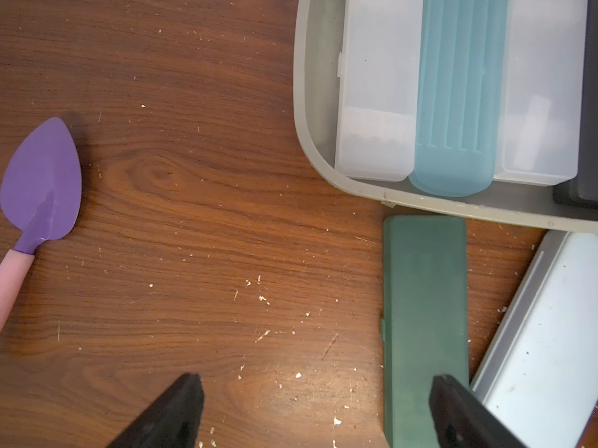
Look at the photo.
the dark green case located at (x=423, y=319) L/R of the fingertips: right
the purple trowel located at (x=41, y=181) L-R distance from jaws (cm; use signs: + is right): -25.0
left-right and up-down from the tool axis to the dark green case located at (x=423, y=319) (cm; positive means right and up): 9.5, -9.3
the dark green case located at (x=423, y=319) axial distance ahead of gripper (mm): 113
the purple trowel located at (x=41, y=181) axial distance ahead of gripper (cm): 17.3
